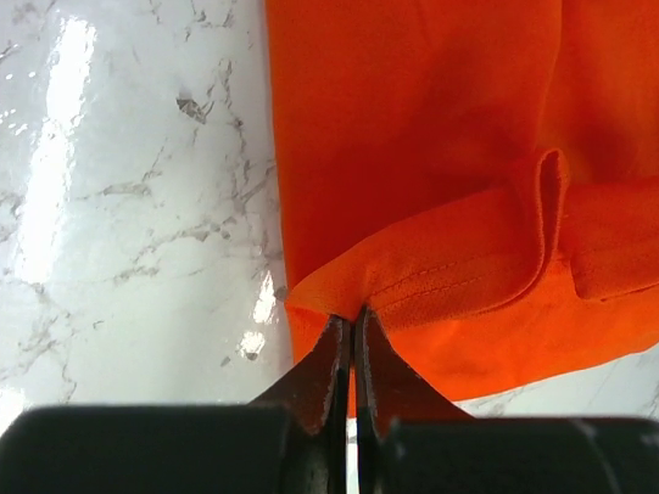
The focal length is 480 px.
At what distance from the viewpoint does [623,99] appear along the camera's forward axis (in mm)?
212

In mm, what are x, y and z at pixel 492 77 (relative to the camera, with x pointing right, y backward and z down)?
(66, -190, -69)

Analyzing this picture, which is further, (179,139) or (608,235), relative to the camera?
(179,139)

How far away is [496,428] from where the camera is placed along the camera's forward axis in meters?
0.032

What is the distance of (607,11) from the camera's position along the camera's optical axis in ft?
0.650

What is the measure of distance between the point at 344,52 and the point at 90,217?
110 millimetres

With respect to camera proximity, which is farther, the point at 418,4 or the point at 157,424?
the point at 418,4

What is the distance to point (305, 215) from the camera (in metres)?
0.195

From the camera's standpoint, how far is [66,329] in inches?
7.56

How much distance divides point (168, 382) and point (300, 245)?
0.284 feet

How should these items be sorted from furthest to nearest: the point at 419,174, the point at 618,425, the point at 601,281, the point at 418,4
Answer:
the point at 419,174 → the point at 418,4 → the point at 601,281 → the point at 618,425

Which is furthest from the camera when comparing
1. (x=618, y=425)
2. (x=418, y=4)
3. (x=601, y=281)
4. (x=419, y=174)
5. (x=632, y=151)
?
(x=632, y=151)

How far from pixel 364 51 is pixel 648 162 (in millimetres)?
156

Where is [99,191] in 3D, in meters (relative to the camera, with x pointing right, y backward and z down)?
(-0.082, -0.176, -0.020)

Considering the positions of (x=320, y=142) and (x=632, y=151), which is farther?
(x=632, y=151)

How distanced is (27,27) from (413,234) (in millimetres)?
134

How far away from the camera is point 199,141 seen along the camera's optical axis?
0.178m

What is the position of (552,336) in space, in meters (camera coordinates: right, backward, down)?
(0.102, -0.212, 0.041)

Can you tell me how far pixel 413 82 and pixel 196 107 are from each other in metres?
0.082

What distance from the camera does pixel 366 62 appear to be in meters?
0.178

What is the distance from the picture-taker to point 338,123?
0.184 m

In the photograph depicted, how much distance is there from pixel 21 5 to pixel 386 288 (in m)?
0.139

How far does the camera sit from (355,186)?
19.5 centimetres
